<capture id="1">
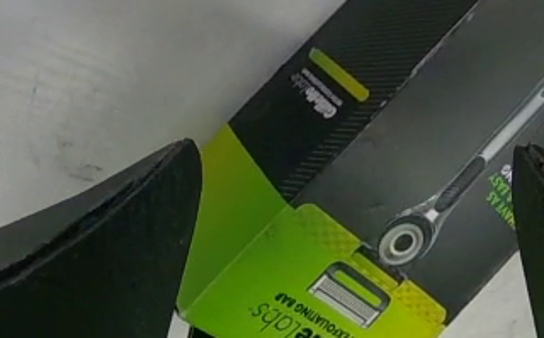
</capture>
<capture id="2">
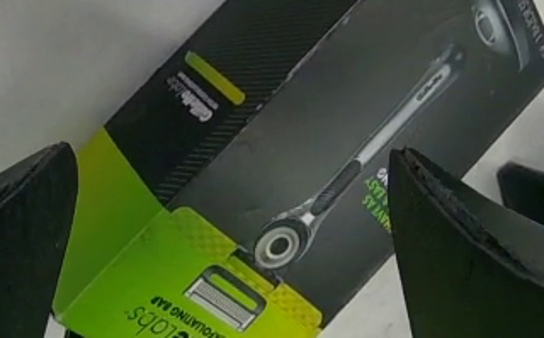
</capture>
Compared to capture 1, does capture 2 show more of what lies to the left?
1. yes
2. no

2.

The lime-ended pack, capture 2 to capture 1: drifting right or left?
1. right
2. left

1.

